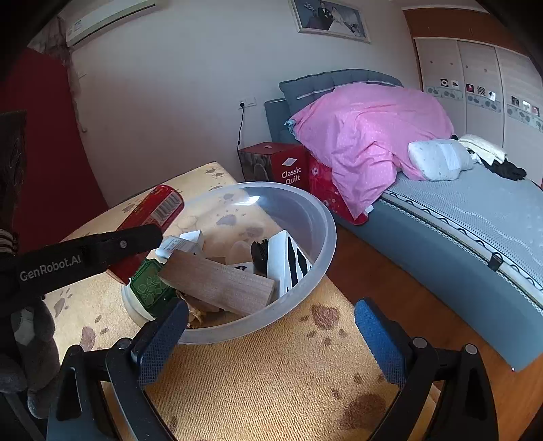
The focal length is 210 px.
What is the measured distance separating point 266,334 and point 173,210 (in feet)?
0.414

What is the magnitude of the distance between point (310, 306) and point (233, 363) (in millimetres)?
75

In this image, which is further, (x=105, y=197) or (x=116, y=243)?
(x=105, y=197)

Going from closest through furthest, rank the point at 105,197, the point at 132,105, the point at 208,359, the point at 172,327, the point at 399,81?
the point at 172,327
the point at 208,359
the point at 132,105
the point at 105,197
the point at 399,81

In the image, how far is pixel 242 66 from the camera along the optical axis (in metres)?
1.298

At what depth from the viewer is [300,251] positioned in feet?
0.530

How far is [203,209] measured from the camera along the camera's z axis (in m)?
0.308

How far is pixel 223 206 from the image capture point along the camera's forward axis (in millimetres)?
317

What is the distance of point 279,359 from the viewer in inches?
5.09

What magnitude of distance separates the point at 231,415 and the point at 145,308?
0.368 ft

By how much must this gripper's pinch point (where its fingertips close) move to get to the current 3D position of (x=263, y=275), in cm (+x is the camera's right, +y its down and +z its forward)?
(-0.9, -0.5, 5.2)

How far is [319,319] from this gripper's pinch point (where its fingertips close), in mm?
47

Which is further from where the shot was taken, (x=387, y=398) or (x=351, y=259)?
(x=351, y=259)

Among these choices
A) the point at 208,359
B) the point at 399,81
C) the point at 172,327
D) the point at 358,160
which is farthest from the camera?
the point at 399,81

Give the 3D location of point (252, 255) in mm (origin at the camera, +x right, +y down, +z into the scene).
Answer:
(-19, 15, 195)

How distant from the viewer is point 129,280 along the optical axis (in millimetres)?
128

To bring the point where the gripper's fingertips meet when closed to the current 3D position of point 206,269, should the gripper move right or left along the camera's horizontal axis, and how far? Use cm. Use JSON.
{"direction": "left", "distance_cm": 5.2}

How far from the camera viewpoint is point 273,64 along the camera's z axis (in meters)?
1.378

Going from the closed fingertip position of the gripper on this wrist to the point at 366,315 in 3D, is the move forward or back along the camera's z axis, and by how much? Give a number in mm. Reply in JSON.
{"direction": "back", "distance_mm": 36}

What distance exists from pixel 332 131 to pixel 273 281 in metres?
1.200

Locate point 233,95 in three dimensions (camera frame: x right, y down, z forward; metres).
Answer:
(-0.320, -1.191, 1.413)

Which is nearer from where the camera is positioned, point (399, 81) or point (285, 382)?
point (285, 382)

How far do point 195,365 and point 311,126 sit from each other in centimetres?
147.4

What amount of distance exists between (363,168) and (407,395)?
3.582 feet

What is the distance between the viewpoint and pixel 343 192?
1.149m

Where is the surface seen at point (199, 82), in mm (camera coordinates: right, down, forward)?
(-582, -1248, 1248)

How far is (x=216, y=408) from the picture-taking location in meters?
0.103
